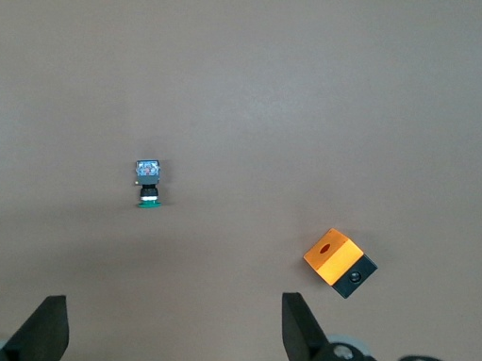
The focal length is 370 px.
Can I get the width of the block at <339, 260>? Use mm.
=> 91mm.
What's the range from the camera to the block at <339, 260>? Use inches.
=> 21.7in.
